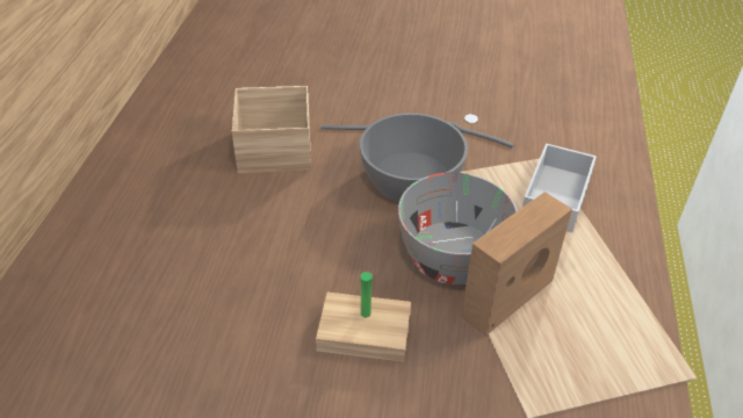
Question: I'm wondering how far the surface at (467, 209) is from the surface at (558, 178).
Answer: 177 mm.

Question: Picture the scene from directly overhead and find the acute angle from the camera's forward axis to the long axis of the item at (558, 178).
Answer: 22 deg.

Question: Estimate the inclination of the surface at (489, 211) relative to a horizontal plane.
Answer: 74 deg.

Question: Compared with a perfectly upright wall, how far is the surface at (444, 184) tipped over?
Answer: 8 deg.

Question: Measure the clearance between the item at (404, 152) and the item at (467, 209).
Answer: 8 mm.

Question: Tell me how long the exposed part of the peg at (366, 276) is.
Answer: 67 mm.

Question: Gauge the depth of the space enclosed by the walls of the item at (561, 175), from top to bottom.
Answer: 38 mm.

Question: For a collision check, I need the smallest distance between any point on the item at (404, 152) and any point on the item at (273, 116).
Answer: 74 mm.

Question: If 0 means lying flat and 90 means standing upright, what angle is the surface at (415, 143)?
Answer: 65 deg.

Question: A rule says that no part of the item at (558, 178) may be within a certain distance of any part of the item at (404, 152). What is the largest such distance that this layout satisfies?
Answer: 95 mm.

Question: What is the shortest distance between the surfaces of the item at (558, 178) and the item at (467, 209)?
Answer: 51 mm.

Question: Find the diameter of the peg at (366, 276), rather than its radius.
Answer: 13 mm.

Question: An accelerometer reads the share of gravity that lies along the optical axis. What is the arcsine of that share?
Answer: 43 deg.

